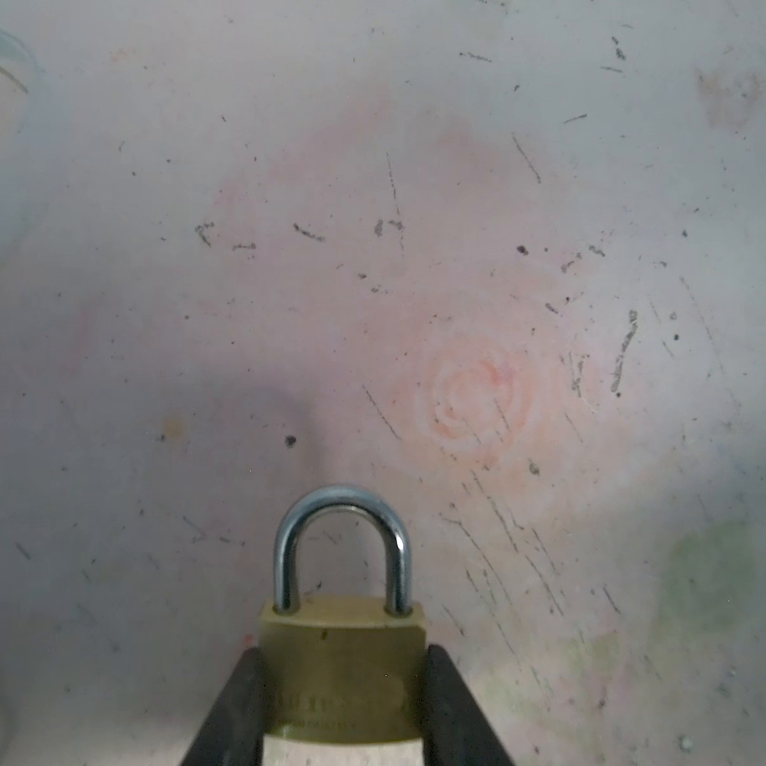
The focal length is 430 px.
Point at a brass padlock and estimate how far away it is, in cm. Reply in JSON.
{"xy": [341, 647], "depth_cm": 8.7}
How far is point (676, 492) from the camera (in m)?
0.138
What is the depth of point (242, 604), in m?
0.117
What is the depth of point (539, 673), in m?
0.125
